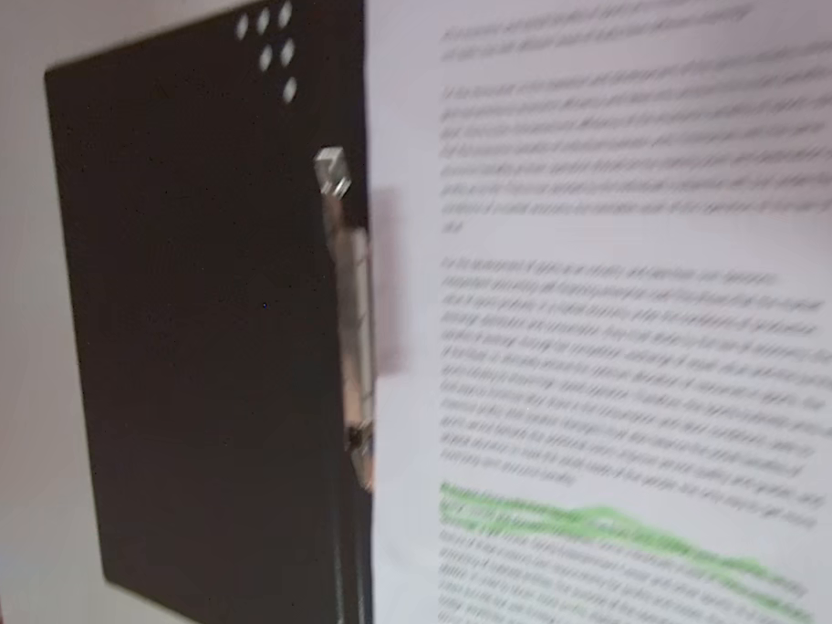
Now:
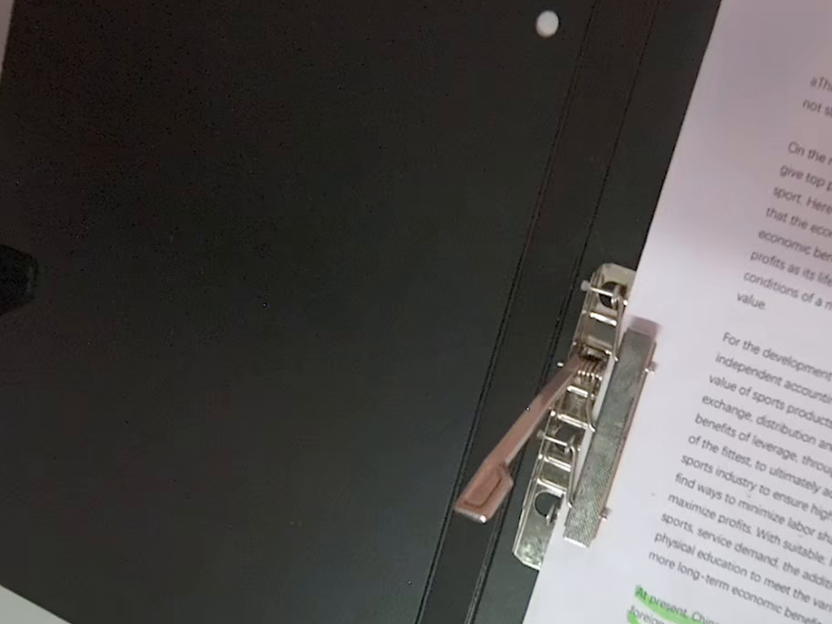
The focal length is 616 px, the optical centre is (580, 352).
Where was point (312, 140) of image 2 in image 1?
[202, 228]
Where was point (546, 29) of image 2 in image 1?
[290, 93]
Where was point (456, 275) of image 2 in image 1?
[291, 287]
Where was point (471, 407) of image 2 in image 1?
[322, 380]
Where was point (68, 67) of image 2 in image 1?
[91, 237]
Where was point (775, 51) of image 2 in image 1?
[416, 31]
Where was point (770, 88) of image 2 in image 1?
[419, 61]
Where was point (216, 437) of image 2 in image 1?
[207, 453]
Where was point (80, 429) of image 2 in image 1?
[147, 471]
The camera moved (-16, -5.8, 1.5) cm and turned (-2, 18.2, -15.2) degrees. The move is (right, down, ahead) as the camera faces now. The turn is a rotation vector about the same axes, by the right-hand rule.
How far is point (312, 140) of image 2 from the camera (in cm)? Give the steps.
In image 1: (202, 228)
Lens distortion: small, but non-square pixels can throw off triangulation
Depth by eye: about 22.5 cm
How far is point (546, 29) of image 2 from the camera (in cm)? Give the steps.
In image 1: (290, 93)
Lens distortion: small, but non-square pixels can throw off triangulation
Depth by eye: about 20.6 cm
